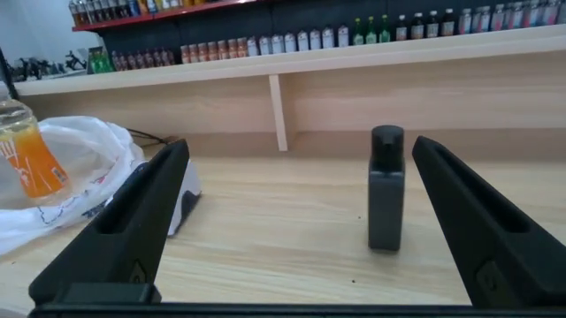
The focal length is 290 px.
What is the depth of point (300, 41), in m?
1.91
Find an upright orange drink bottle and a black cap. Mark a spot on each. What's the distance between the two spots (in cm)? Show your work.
Upright orange drink bottle: pixel (26, 150), depth ≈ 49.4 cm
Black cap: pixel (387, 147), depth ≈ 27.9 cm
Difference in the image plane ≈ 53.7 cm
Depth difference = 49.4 − 27.9 = 21.5 cm
Total distance = √(difference in the image plane² + depth difference²) = √(53.7² + 21.5²) = 57.8 cm
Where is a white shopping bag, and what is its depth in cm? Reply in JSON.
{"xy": [88, 145], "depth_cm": 60.2}
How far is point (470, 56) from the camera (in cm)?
40.8
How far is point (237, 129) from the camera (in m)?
0.72
